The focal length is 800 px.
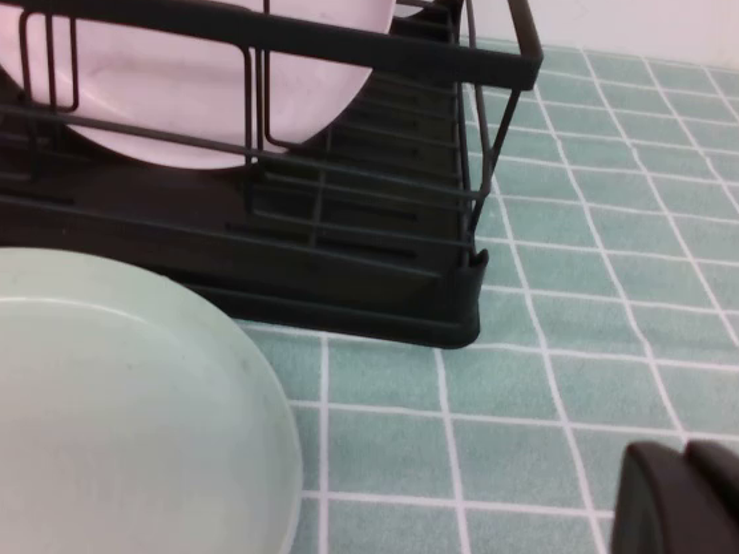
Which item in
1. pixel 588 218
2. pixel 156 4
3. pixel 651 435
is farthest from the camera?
pixel 588 218

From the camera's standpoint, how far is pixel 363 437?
0.990ft

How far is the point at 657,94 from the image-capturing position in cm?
54.4

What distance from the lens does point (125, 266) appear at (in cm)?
31.8

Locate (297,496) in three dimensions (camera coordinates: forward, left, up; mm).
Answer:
(261, 24, -71)

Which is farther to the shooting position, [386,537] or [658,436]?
[658,436]

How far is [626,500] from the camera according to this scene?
0.111m

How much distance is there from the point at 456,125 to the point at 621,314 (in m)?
0.144

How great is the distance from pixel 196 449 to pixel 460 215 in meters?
0.176

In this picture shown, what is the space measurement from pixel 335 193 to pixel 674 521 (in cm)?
31.4

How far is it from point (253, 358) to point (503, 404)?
103 millimetres

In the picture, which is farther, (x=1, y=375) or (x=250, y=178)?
(x=250, y=178)

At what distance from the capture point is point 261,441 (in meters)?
0.281

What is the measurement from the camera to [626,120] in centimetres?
51.3

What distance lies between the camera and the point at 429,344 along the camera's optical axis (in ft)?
1.110

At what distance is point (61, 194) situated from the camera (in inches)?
14.13

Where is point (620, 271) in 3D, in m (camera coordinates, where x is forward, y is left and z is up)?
(0.401, -0.123, 0.003)

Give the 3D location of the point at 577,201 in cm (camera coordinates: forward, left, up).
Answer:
(43.8, -11.2, 4.1)

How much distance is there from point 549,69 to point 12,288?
377 mm

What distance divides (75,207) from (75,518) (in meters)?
0.139

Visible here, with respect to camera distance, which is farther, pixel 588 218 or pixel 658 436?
pixel 588 218

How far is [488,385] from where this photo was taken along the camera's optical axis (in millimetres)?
331

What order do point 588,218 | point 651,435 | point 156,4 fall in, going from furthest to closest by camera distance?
point 588,218 > point 651,435 > point 156,4
